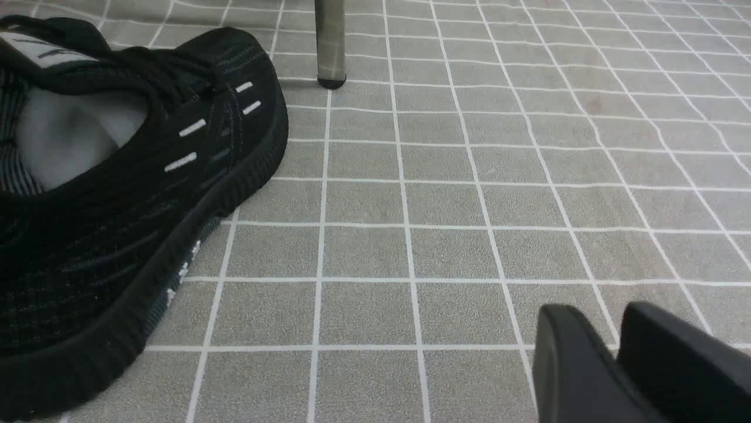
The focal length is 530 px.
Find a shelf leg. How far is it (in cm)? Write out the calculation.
Position in the image: (330, 41)
Opposite edges: (316, 45), (345, 44)
Apparent size = sqrt((345 - 316)^2 + (45 - 44)^2) = 29 px
Physical size: about 2.2 cm
Distance from the camera = focal length * physical size / apparent size = 530 * 2.2 / 29 = 40.2 cm
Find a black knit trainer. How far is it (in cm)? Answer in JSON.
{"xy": [118, 206], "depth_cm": 25.2}
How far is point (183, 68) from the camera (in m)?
0.31
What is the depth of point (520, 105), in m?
0.42
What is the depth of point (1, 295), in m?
0.23
